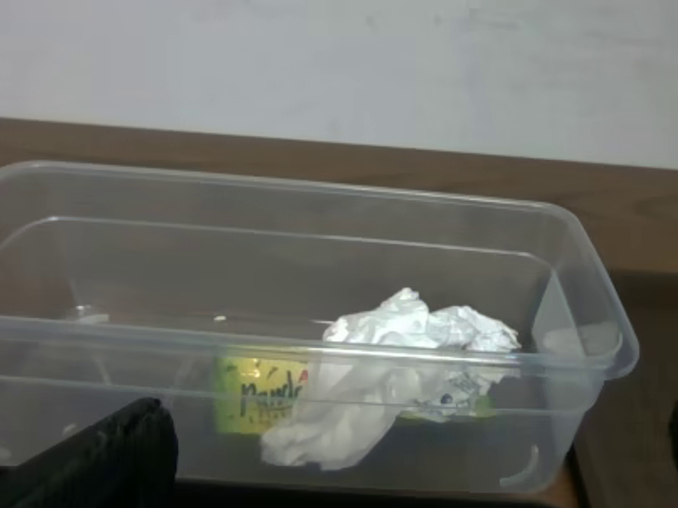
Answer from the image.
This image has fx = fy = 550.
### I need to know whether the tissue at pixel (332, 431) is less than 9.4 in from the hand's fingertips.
yes

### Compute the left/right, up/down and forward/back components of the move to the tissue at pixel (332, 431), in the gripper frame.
1.5 in to the left, 4.4 in down, 4.1 in forward

